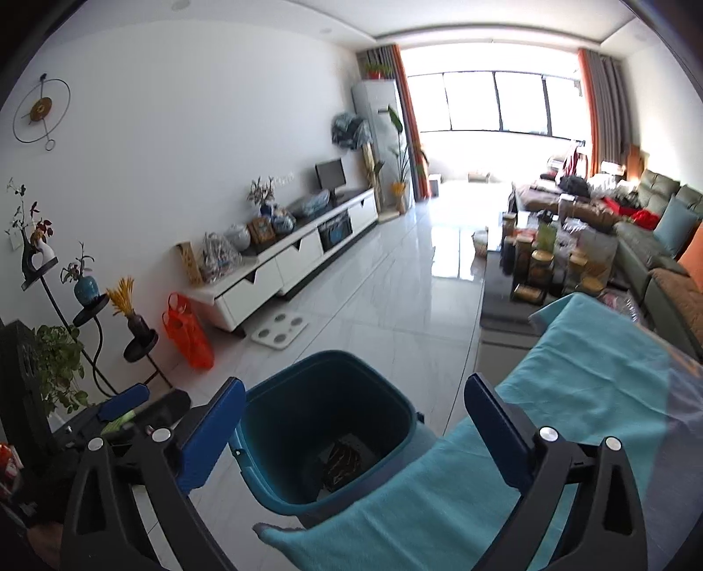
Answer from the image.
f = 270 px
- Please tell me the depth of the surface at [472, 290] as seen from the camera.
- about 159.8 cm
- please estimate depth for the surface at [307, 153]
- about 227.8 cm
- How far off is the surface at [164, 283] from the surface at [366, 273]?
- about 141.6 cm
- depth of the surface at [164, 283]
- about 133.6 cm
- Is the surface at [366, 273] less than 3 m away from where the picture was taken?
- yep
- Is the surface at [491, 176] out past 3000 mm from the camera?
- yep
